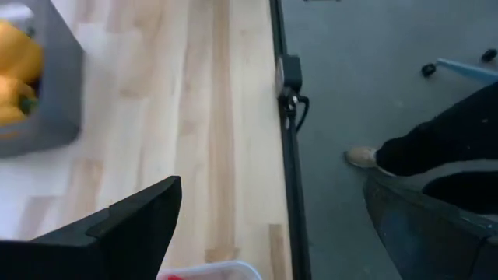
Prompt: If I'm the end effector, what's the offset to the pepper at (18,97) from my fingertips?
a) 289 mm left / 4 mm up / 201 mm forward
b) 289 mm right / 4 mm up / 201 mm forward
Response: a

